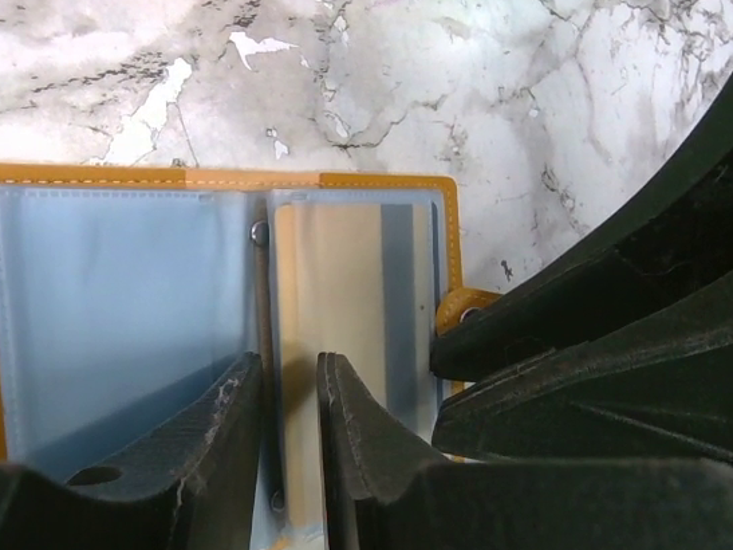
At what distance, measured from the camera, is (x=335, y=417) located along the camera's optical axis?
3.90 inches

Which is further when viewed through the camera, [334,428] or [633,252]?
[633,252]

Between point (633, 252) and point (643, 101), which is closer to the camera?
point (633, 252)

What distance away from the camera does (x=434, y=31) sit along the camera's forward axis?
0.653 ft

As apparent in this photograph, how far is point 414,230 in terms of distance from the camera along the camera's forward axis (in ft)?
0.58

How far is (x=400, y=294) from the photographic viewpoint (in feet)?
0.57

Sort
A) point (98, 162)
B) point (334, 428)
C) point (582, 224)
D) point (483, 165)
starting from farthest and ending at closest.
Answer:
point (582, 224) → point (483, 165) → point (98, 162) → point (334, 428)

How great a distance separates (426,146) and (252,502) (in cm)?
12.4

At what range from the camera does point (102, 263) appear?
0.384 feet

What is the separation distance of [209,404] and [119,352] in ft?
0.10

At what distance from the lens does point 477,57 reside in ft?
0.71

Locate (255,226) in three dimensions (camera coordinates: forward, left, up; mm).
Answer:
(144, 28, 12)

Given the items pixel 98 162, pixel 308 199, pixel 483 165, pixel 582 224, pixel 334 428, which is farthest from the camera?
pixel 582 224

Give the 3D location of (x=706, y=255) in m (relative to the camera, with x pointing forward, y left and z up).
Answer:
(0.161, -0.090, 0.005)

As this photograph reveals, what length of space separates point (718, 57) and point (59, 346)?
41.1cm

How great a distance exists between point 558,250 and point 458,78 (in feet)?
0.30

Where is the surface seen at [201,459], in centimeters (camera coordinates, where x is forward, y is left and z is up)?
(7.9, 2.3, -2.6)

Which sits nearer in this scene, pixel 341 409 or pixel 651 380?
pixel 341 409

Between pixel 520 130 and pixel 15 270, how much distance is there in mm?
189

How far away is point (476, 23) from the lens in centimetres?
21.4

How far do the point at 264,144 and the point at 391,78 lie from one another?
2.13 inches

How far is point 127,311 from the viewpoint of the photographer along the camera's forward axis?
0.12 meters

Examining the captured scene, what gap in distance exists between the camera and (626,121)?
0.29m
